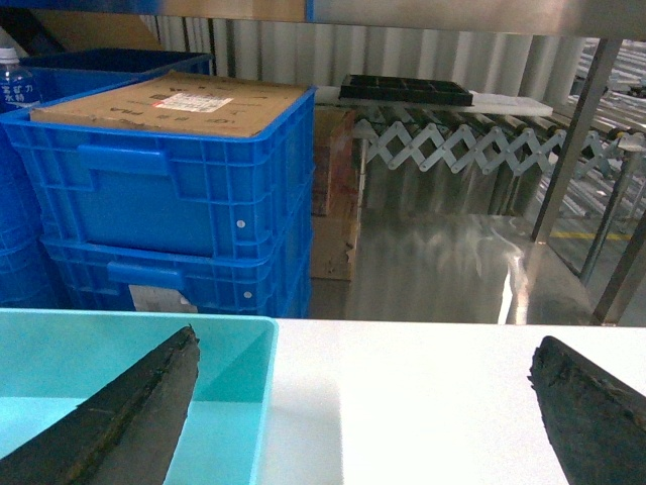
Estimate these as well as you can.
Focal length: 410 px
Operator: How far does point [42, 200] lie from the point of view of this shot? Roughly is fine. Write numbers in words.
Robot: Fifty-two centimetres.
Operator: Find which of the shelf at [569, 140] and point [320, 386] lies farther from the camera.
Robot: The shelf at [569, 140].
Operator: What's the length of the vector from the shelf at [569, 140] to point [42, 200]? Roughly is fine. Write numbers in words.
Robot: One hundred twenty-two centimetres.
Operator: Compare point [303, 313] with point [409, 144]: which one is closer to the camera?
Robot: Point [303, 313].
Operator: Can you tell me whether point [172, 132] or point [124, 461] is closer to the camera?
Robot: Point [124, 461].
Operator: Distance of point [543, 165] from the lens? Roughly is fine. Write numbers in words.
Robot: One hundred forty-two centimetres.
